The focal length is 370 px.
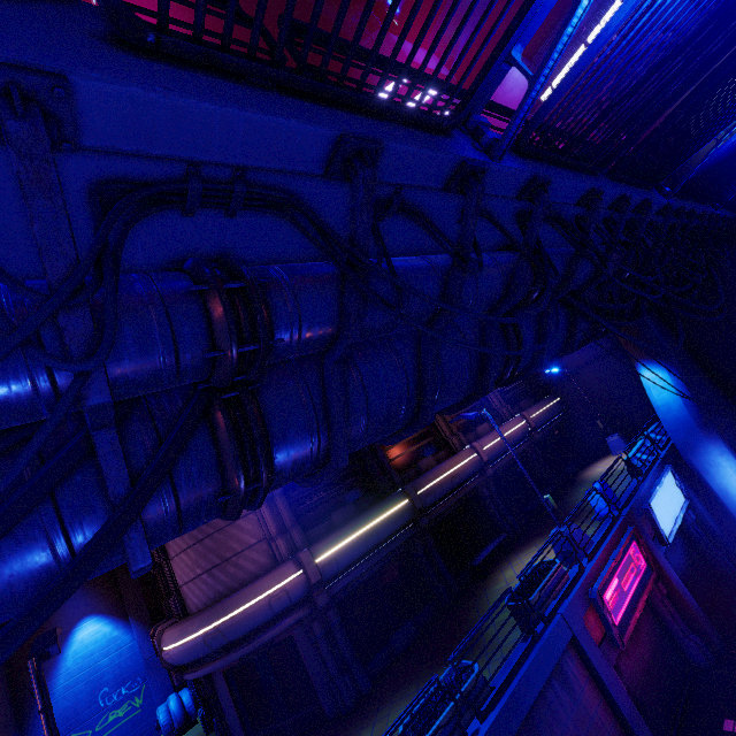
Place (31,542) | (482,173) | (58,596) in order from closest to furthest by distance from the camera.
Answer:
1. (58,596)
2. (31,542)
3. (482,173)

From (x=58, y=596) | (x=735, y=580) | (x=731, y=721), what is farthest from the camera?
(x=735, y=580)

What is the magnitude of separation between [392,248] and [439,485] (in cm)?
1373

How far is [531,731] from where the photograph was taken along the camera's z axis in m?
7.99

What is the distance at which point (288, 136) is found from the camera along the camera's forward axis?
2461 mm

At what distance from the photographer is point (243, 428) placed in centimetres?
341

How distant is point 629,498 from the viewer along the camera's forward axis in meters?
13.8

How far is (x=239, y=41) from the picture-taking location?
9.53 feet

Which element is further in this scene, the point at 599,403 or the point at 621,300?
the point at 599,403

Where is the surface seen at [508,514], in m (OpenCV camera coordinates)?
(7.08, 7.37, 18.50)

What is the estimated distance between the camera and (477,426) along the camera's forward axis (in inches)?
828

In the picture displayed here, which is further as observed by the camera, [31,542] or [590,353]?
[590,353]

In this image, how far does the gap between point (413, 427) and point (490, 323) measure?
1988 mm

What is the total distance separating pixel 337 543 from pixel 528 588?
245 inches

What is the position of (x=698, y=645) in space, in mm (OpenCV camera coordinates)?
(10648, 8944, 11852)

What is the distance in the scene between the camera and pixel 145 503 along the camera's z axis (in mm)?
2658

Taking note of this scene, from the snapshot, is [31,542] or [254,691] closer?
[31,542]

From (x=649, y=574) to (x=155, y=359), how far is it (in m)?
15.5

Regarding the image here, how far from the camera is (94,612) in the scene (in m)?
19.4

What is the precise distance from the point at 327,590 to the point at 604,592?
327 inches

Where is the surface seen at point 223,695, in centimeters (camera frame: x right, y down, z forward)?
(-479, 1086, 1221)

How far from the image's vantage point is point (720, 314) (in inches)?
542

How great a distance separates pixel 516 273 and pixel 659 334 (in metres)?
18.1
